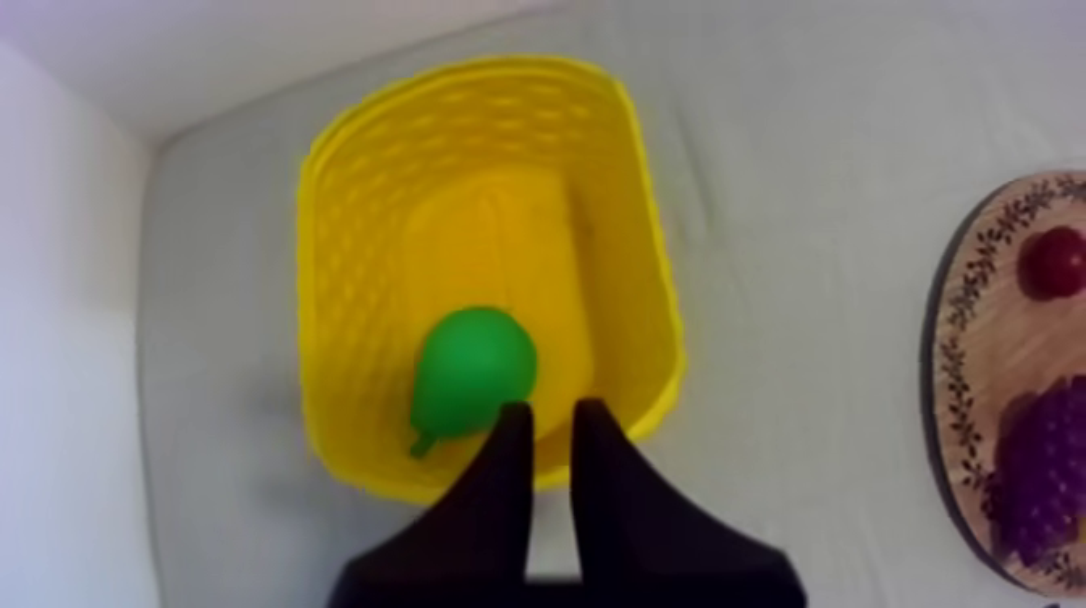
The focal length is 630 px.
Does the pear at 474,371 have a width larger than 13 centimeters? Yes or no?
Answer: no
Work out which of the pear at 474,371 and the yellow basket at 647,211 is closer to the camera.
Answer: the yellow basket
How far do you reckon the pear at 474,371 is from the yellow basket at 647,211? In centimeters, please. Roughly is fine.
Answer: about 14 centimeters
